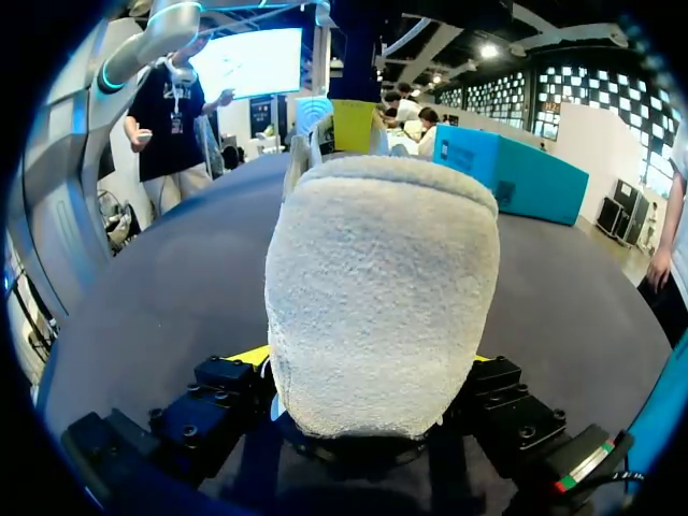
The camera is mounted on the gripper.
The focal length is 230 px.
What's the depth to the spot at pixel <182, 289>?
6.8 in
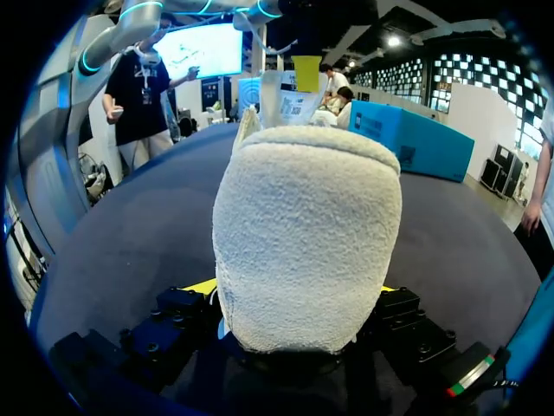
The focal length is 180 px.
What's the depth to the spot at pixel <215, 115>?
143.2 in
